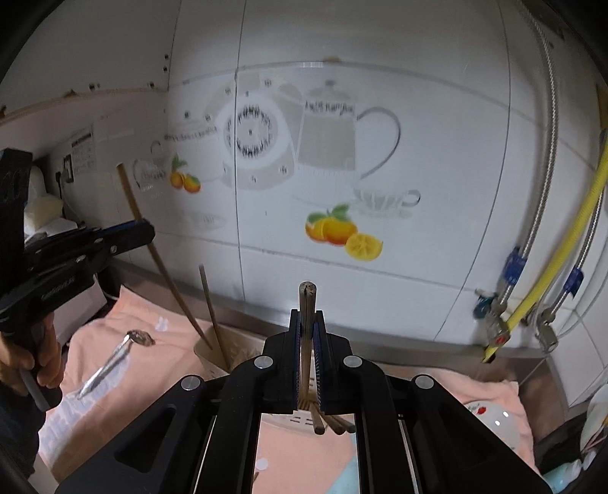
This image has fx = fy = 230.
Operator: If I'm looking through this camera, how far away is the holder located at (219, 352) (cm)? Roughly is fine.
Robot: 30 cm
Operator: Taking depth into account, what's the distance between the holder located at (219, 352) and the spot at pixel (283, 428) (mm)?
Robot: 161 mm
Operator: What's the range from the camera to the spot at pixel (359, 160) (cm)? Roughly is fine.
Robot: 24 cm
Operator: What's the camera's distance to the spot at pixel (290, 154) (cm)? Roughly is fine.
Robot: 25 cm
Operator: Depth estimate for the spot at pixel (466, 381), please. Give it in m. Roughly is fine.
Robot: 0.30 m
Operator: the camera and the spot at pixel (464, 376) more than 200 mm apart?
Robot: Yes
